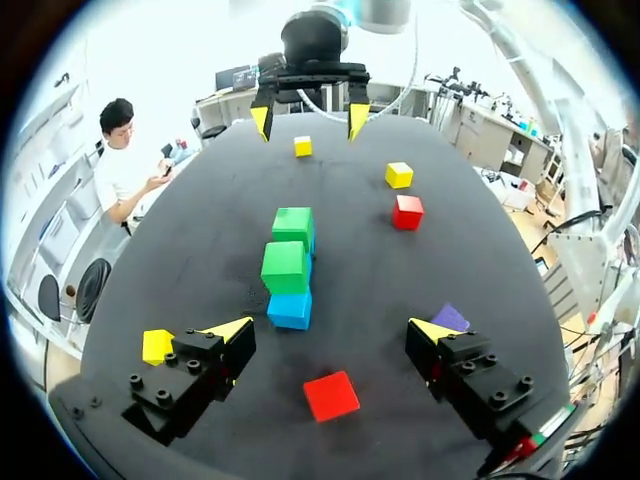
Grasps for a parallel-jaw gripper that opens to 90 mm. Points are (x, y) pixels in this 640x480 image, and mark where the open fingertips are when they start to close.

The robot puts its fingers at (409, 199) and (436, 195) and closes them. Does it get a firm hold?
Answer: No

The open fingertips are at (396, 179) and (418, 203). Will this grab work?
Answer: No

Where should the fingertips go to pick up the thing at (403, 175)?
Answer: [[386, 184], [413, 180]]

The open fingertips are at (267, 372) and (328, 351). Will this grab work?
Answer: No

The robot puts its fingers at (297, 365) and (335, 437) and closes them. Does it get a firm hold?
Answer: Yes

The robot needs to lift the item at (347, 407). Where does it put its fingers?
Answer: [[298, 406], [364, 384]]

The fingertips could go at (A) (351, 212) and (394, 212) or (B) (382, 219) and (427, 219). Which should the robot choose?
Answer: B

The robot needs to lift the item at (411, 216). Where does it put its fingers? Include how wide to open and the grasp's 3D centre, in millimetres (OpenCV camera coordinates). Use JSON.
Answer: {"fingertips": [[385, 217], [423, 218]], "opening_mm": 53, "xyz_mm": [95, -34, 253]}

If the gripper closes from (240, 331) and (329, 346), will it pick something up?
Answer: No

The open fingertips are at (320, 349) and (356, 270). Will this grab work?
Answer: No

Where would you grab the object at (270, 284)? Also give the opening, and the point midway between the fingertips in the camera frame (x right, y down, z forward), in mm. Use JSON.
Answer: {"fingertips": [[259, 288], [322, 289]], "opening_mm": 53, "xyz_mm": [-33, 37, 168]}

